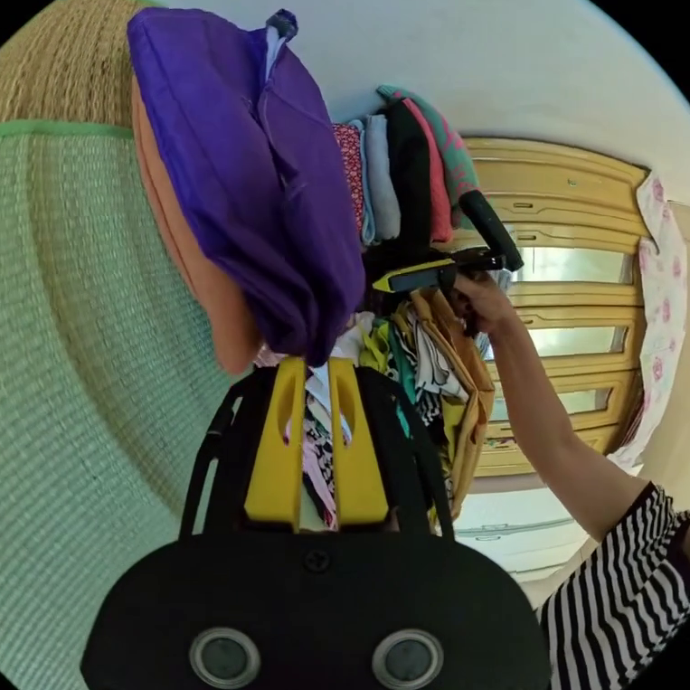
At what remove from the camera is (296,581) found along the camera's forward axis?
0.04 meters

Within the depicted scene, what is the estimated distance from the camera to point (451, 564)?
4.3cm

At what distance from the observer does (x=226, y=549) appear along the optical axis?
42 mm

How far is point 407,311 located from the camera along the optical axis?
2.264ft

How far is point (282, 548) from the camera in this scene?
0.04m

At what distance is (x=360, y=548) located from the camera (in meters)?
0.05

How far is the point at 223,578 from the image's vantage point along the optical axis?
3.6cm

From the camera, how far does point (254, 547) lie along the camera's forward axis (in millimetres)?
43

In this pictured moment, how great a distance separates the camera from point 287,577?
0.127ft
